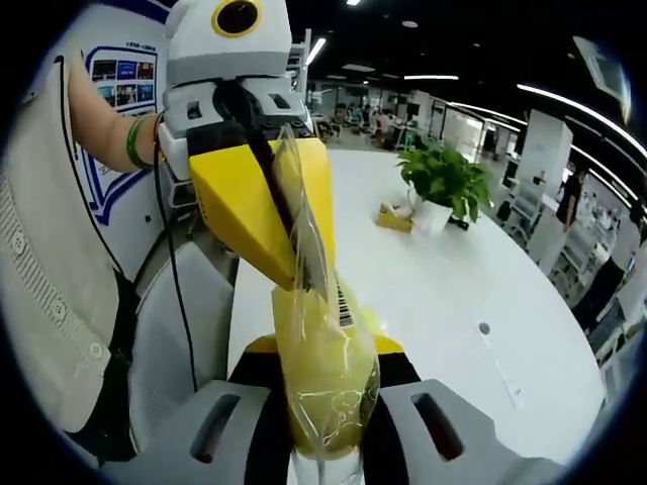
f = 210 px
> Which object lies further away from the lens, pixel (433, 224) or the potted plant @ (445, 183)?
Pixel (433, 224) is further.
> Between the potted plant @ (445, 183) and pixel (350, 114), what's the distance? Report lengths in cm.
Around 571.6 cm, point to point.
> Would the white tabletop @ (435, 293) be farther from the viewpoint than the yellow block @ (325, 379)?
yep
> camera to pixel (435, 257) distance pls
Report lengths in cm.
About 62.6 cm.
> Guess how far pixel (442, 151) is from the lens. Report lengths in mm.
Somewhere near 584 mm.
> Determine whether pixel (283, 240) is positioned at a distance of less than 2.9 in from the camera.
yep
